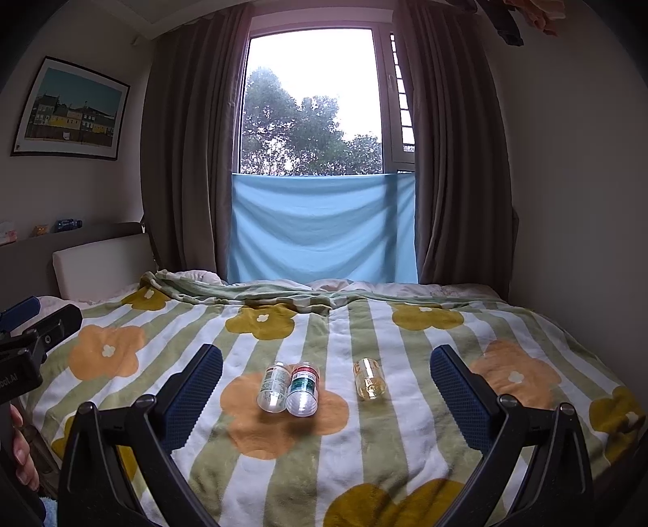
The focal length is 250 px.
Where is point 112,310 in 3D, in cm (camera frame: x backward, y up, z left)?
(-67.4, -13.3, 79.2)

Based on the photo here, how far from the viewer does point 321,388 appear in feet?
1.65

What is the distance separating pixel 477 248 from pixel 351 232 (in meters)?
0.71

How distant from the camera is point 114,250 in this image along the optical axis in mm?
883

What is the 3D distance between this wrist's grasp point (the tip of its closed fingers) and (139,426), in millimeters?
99

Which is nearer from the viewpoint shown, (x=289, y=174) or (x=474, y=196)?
(x=474, y=196)

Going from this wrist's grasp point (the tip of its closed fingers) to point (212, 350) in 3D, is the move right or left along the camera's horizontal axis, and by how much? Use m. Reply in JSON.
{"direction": "left", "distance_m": 0.053}

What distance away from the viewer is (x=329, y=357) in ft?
2.05

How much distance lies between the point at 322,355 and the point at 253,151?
1.23 meters

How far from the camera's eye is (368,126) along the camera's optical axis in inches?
49.79

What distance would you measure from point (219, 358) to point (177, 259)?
1.38 m

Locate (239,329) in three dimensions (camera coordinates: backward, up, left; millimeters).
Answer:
(-754, -176, 272)

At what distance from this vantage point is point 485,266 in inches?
45.88

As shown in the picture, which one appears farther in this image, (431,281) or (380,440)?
(431,281)

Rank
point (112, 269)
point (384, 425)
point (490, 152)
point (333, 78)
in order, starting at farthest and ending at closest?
point (333, 78), point (490, 152), point (112, 269), point (384, 425)

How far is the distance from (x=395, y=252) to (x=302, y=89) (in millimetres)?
1146

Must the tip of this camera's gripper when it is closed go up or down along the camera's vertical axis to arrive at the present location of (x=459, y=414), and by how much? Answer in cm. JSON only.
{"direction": "down", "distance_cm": 1.9}

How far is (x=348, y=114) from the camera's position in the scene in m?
1.25

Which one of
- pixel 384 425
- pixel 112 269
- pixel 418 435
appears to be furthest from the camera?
pixel 112 269

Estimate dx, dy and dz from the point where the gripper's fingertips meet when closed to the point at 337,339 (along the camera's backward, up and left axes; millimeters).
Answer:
(-574, -152, -38)

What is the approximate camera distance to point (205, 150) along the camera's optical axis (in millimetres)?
1054

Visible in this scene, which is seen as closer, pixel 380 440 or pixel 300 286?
pixel 380 440

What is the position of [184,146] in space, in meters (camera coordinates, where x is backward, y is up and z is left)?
(-1.037, 0.676, 0.737)

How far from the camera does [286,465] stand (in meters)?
0.30

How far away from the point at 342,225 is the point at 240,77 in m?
1.10

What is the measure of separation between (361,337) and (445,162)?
0.95 metres

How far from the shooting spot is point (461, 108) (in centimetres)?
96.3
